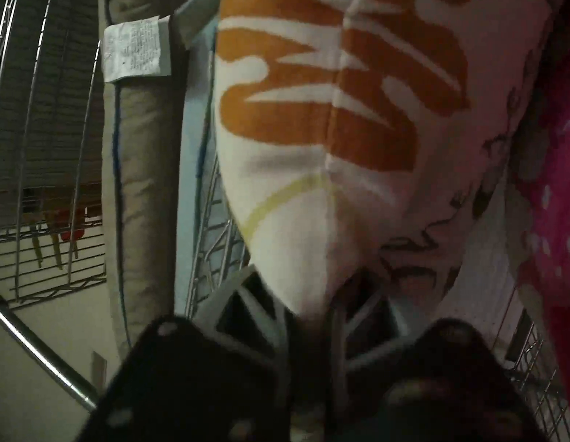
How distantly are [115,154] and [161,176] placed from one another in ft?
0.170

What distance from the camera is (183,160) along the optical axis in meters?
0.336

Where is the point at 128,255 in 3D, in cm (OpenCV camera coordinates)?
(-16.3, 3.8, 37.6)

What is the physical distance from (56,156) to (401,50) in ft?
2.773

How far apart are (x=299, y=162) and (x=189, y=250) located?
0.941 feet

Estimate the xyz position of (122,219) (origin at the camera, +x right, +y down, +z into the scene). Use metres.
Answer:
(-0.167, 0.001, 0.367)

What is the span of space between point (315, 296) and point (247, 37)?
0.068m

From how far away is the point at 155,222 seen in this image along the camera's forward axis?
36.2 centimetres

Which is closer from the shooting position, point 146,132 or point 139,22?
point 139,22

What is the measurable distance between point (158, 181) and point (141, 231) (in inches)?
2.16

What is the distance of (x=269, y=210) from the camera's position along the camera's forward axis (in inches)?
3.58

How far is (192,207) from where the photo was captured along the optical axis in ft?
1.096

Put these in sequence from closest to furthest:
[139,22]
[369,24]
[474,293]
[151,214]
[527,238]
1. [369,24]
2. [527,238]
3. [139,22]
4. [151,214]
5. [474,293]

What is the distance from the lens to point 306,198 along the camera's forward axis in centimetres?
8.7

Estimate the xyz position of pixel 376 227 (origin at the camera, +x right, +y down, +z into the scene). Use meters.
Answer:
(0.024, 0.002, 0.093)

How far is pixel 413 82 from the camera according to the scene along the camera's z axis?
0.081 meters

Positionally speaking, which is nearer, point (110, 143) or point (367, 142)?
point (367, 142)

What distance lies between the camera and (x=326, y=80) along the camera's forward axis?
0.262ft

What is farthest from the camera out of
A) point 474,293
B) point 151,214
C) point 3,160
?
point 474,293

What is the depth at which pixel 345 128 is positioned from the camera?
0.082m

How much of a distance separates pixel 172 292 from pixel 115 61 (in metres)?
0.239

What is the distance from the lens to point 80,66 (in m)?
0.691
